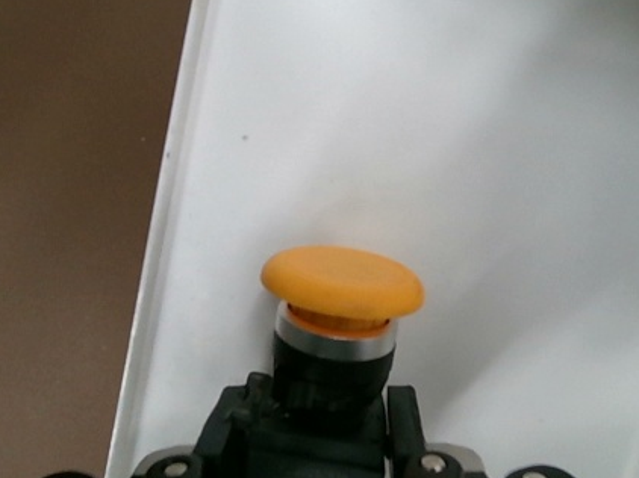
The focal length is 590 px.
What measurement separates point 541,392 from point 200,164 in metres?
0.116

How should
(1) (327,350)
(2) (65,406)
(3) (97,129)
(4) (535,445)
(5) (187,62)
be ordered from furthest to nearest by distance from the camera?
(2) (65,406), (3) (97,129), (4) (535,445), (5) (187,62), (1) (327,350)

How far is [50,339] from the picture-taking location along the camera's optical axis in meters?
0.406

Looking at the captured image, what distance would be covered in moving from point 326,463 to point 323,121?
84mm

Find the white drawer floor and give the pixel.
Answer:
(550,141)

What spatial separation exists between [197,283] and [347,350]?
0.183 ft

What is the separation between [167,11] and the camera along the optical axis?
35.1 cm

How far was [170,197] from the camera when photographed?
161mm

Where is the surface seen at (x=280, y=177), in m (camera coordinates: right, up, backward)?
(-0.010, 0.017, -0.159)

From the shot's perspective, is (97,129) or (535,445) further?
(97,129)

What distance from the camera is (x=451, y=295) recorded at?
0.164 meters

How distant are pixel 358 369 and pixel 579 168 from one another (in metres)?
0.080

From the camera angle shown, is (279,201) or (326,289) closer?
(326,289)

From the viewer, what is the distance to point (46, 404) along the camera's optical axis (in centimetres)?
41.7

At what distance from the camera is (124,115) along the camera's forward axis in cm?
36.6

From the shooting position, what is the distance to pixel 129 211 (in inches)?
15.01

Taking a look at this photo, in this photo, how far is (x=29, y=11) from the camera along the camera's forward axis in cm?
35.5

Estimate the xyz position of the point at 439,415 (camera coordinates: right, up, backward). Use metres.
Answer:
(0.035, -0.052, -0.173)

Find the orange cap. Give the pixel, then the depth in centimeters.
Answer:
(342,279), 13.6 centimeters
